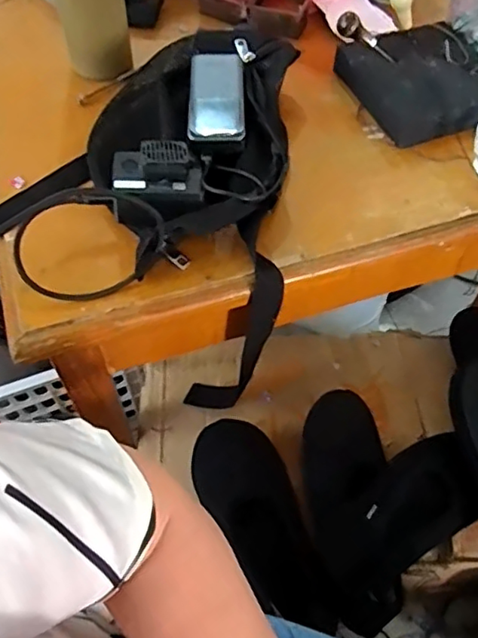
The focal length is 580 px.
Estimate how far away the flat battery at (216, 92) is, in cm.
56.0
